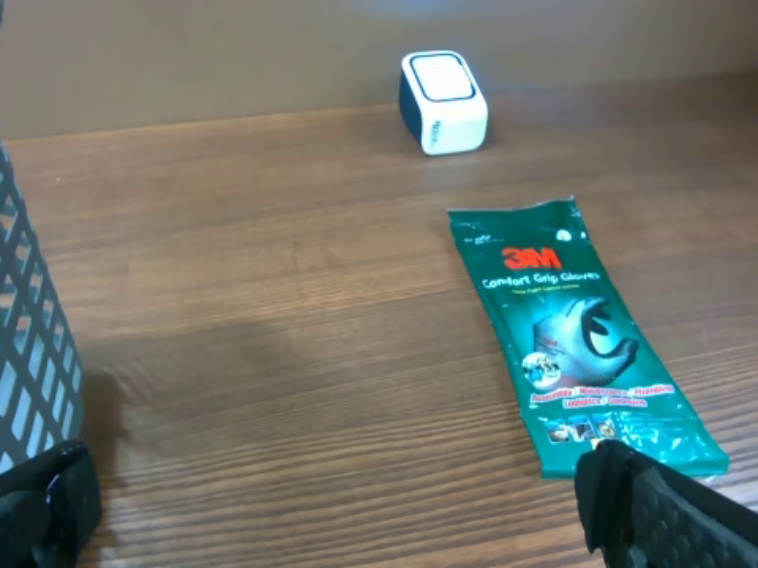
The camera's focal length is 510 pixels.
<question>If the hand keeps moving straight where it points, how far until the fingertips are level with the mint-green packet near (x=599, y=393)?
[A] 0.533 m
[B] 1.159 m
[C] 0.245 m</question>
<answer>C</answer>
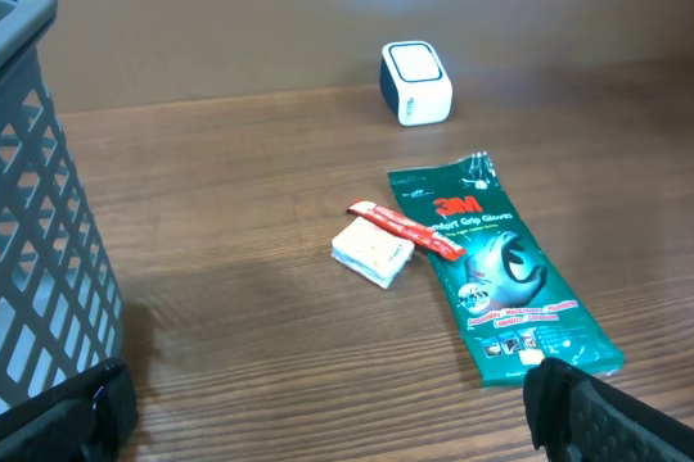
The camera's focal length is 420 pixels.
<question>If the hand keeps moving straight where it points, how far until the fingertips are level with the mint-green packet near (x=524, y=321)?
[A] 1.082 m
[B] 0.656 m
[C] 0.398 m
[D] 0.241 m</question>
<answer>D</answer>
